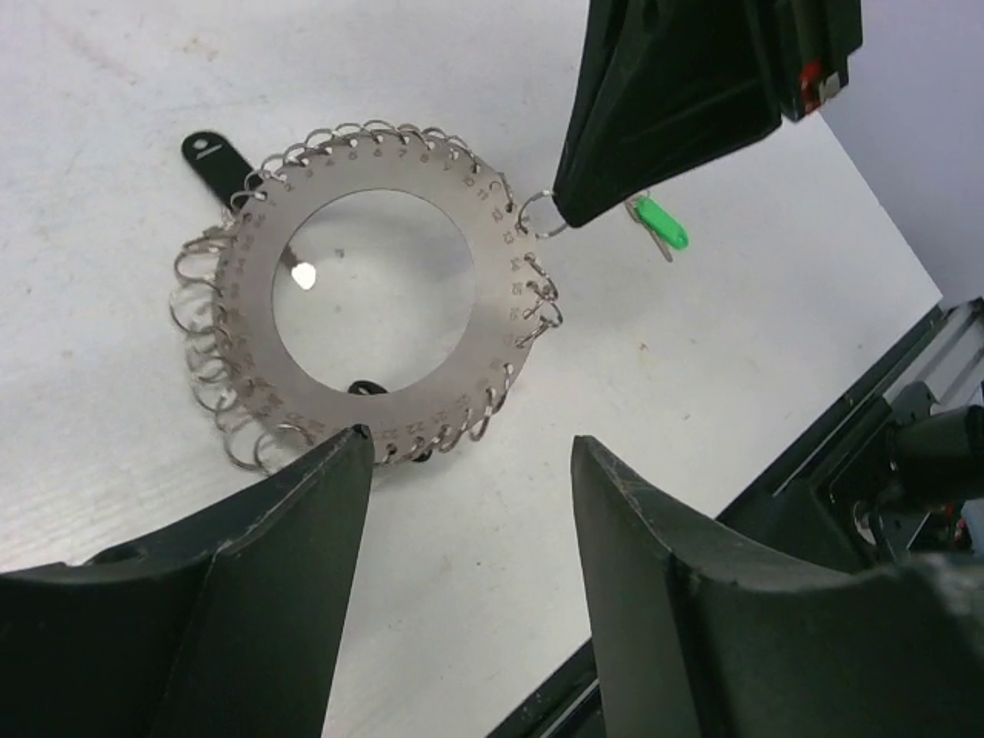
I need to move sideways to line up with the black-headed key at (214,162), and the move is 12.6 centimetres to the left.
The forward offset of the black-headed key at (214,162) from the gripper's fingertips along the approach axis is 17.2 centimetres.
